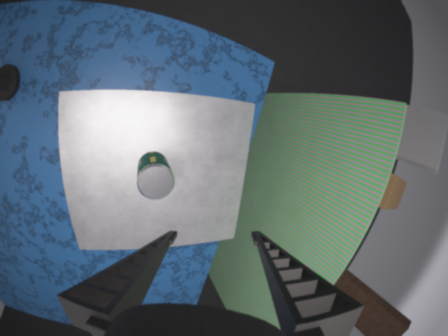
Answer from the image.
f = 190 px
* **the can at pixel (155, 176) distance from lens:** 342 mm.
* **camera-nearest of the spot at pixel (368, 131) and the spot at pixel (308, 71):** The spot at pixel (368, 131).
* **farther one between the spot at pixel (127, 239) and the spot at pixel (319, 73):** The spot at pixel (319, 73).
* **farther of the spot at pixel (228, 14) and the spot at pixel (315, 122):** The spot at pixel (228, 14).
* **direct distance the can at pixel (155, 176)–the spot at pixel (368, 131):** 575 mm.
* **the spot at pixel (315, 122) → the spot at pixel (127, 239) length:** 728 mm.
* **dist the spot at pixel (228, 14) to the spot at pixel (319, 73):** 943 mm.
